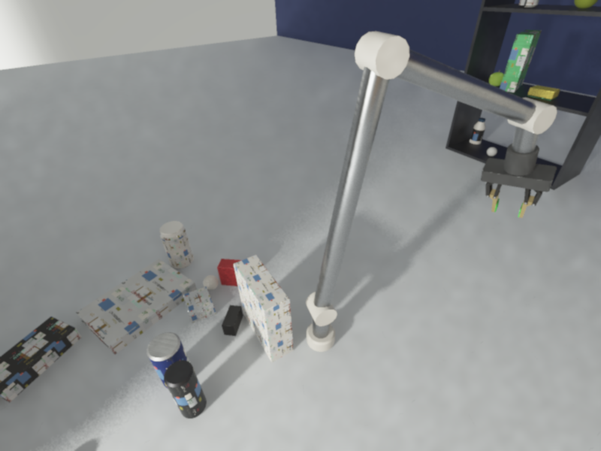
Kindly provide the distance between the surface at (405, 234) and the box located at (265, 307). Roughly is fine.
Approx. 26 inches.

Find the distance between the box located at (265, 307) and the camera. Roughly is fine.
Approx. 26 inches.

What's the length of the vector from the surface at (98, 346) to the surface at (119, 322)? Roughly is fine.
Approx. 3 inches.

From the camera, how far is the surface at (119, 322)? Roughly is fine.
Approx. 33 inches.

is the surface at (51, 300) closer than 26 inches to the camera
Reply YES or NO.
NO.

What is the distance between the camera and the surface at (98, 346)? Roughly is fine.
Approx. 32 inches.

